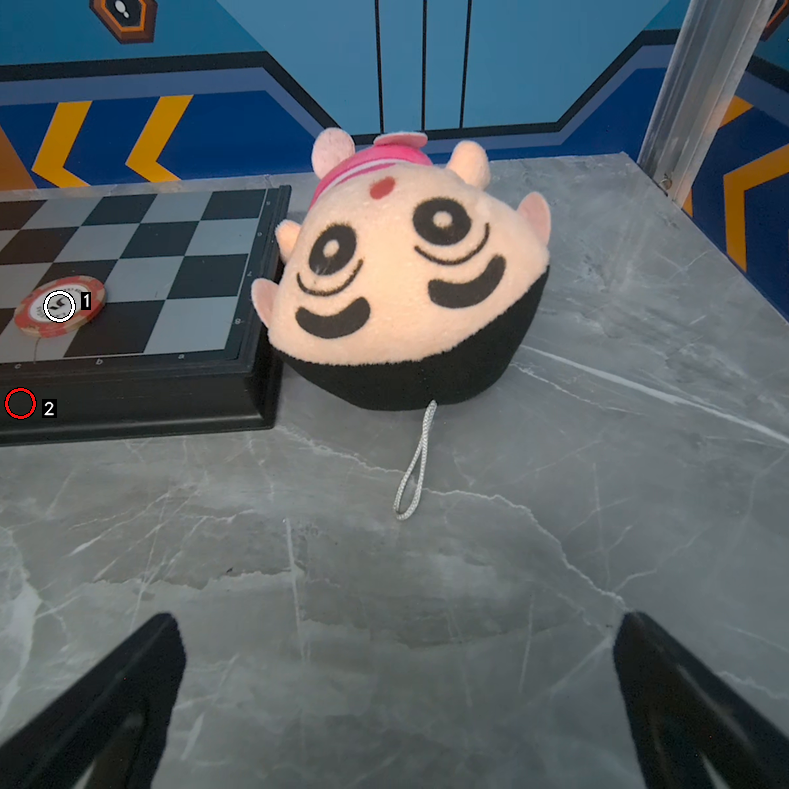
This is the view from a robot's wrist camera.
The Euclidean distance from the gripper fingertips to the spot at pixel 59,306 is 0.220 m.
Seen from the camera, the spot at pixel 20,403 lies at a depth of 0.199 m.
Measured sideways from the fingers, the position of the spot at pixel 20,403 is 0.168 m to the left.
